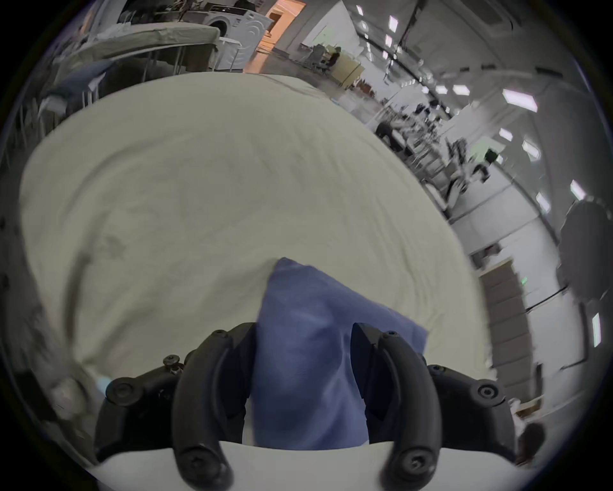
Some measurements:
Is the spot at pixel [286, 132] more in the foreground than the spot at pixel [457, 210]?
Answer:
Yes.
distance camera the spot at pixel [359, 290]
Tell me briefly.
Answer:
I'd estimate 23.5 cm.
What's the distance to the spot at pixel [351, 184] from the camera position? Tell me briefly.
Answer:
36.0 cm from the camera.
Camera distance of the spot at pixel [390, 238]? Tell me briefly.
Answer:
It's 34.6 cm away.
